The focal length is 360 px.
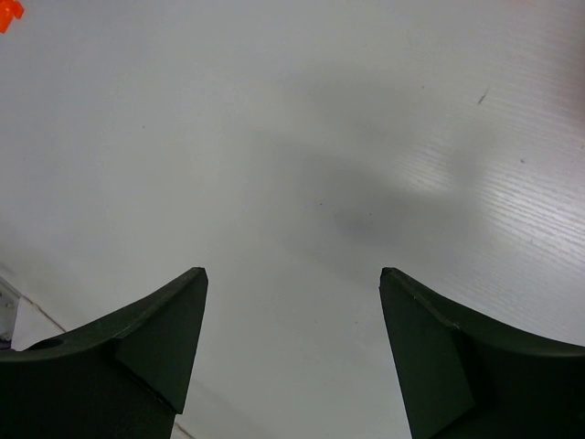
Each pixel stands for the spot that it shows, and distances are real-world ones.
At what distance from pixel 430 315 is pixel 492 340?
0.02 m

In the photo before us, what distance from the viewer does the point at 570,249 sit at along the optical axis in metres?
0.27

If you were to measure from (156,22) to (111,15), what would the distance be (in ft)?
0.23

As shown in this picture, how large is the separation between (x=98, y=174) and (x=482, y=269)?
446 mm

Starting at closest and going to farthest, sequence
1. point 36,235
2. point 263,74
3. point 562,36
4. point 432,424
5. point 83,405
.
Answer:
point 83,405 < point 432,424 < point 562,36 < point 263,74 < point 36,235

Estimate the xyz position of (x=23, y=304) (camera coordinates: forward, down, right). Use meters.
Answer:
(0.549, 0.124, -0.426)

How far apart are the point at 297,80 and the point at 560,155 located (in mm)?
222

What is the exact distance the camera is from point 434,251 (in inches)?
11.98

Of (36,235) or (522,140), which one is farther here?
(36,235)

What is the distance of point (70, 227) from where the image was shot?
1.600 ft

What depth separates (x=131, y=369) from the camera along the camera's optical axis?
0.08m

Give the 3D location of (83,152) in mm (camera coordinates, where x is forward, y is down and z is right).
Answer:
(458, -92, -277)

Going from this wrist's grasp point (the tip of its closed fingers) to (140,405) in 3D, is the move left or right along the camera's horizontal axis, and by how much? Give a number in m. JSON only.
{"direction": "left", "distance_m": 0.035}

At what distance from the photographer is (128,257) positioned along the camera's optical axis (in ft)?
1.48

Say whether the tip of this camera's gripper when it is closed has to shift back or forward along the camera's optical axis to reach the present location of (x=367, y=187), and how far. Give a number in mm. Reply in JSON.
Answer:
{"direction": "forward", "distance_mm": 171}

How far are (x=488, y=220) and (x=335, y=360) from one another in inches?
7.58

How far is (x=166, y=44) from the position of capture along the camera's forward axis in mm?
385

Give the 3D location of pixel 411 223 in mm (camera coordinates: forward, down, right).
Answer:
(309, 0, 97)

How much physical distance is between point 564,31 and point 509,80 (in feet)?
0.14

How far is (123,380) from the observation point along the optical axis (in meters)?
0.08

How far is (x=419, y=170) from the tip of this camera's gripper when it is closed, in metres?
0.20

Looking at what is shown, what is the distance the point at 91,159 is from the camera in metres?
0.45

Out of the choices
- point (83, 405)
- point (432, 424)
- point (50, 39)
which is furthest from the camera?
point (50, 39)

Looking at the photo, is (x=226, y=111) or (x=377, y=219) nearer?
(x=377, y=219)

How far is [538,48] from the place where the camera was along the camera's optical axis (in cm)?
25.7

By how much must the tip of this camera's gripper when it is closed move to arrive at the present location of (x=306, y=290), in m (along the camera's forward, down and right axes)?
(0.209, 0.044, 0.010)

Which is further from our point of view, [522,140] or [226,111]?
[226,111]
